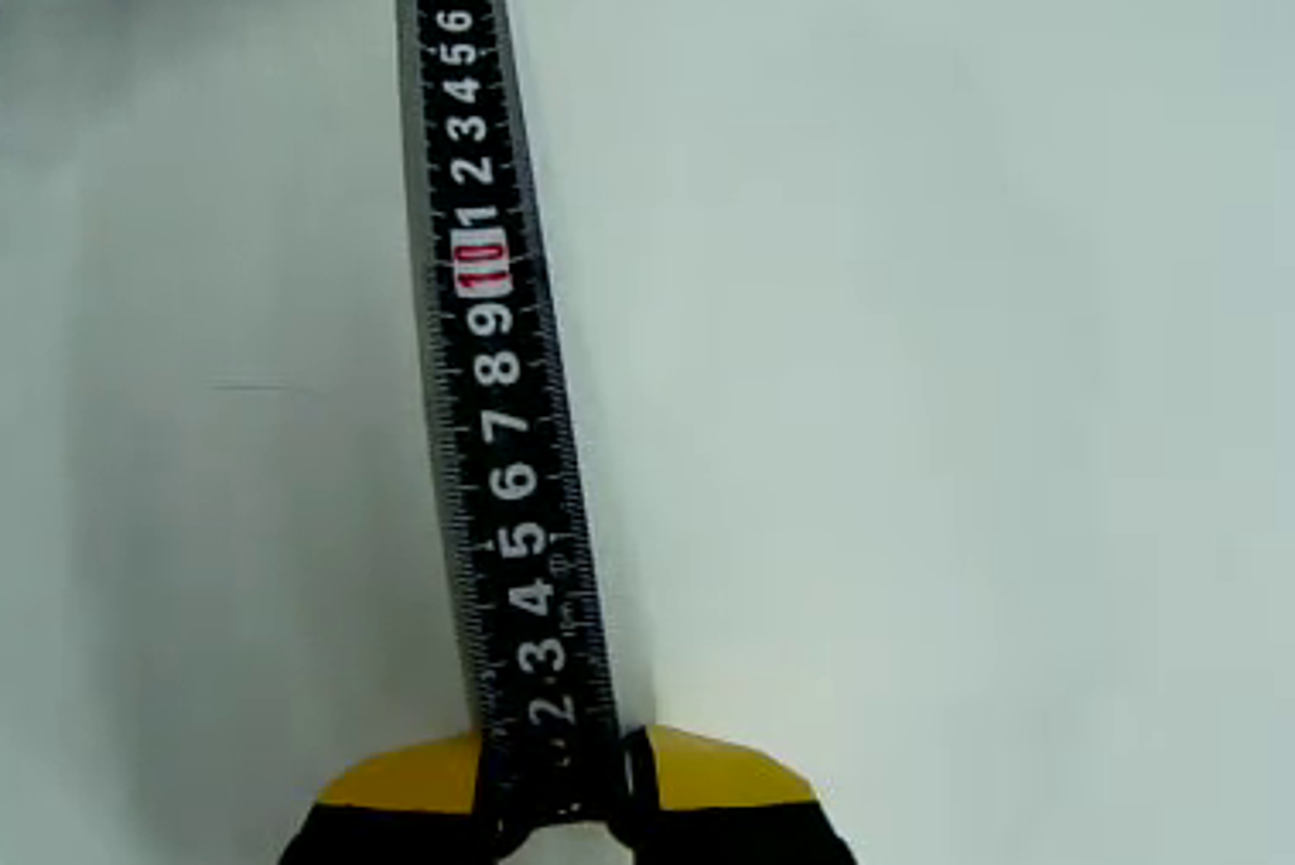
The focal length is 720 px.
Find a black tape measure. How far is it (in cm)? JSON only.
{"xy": [500, 418], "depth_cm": 11.6}
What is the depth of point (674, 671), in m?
0.128
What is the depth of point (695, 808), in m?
0.083
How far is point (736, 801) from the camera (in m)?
0.083
